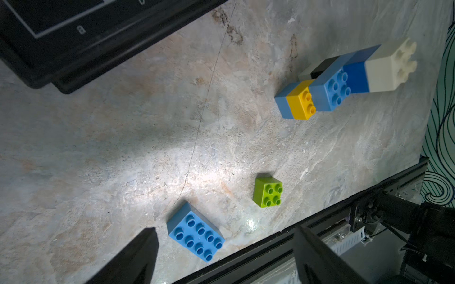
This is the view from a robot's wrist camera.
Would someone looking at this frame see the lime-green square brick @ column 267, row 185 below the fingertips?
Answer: No.
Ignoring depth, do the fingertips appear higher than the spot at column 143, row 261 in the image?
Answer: Yes.
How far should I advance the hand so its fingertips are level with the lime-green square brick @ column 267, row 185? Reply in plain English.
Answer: Counting only the direction the gripper points, the lime-green square brick @ column 267, row 185 is ahead of the jaw tips by 98 mm.
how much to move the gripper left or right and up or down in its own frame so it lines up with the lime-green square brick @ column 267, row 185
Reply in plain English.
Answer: The alignment correction needed for the lime-green square brick @ column 267, row 185 in the gripper's own frame is 56 mm to the right and 49 mm down.
